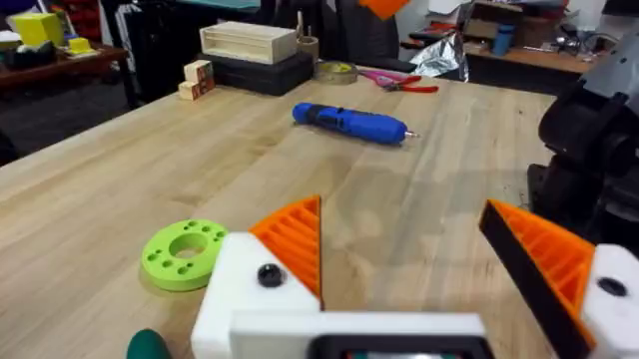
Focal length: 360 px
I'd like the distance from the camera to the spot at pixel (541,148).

0.62 metres.

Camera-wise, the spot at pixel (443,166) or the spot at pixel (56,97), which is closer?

The spot at pixel (443,166).

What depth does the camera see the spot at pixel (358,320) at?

0.10 metres.

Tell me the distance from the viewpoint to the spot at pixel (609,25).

1.90 metres.

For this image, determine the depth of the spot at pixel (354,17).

1.45 metres.

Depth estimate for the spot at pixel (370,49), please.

1.52 metres.

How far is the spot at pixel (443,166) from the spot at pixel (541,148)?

0.20 metres.

